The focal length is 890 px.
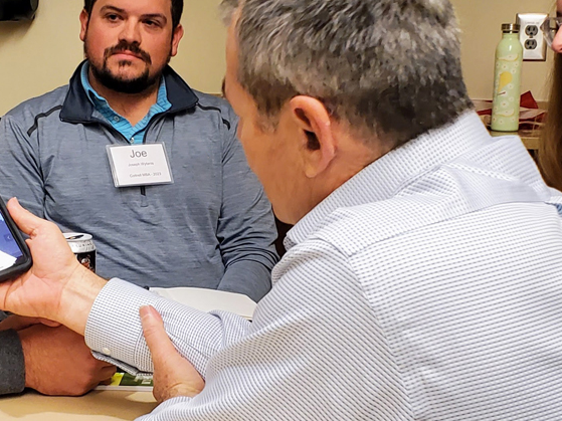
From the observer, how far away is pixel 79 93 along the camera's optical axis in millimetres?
2518

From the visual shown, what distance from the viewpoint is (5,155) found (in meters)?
2.40

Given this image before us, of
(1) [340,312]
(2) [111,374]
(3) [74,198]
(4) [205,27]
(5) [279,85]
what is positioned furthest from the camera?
(4) [205,27]

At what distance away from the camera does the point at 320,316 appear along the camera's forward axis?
2.71 feet

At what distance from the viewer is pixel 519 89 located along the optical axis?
3.00 meters

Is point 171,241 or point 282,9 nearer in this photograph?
point 282,9

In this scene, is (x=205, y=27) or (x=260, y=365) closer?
(x=260, y=365)

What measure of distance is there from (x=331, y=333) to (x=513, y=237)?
0.63ft

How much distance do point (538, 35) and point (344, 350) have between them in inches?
105

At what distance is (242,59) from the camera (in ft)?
3.26

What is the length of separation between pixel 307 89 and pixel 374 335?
0.28 m

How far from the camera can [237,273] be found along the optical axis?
2357 millimetres

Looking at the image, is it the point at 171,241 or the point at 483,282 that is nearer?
the point at 483,282

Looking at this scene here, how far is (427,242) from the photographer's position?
0.83 m

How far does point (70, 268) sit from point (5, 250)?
0.33 ft

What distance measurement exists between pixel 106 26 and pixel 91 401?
4.84ft

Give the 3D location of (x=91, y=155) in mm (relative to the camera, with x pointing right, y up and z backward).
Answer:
(-530, 155, -2461)

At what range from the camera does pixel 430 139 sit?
3.13 ft

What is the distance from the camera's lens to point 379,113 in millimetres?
946

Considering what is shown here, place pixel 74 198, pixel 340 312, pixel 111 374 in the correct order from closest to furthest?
pixel 340 312 → pixel 111 374 → pixel 74 198

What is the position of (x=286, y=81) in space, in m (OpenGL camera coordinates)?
(0.00, 0.14, -0.96)

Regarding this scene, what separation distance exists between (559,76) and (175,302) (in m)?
1.03

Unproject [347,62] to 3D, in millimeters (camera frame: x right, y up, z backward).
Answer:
(67, 152, -925)
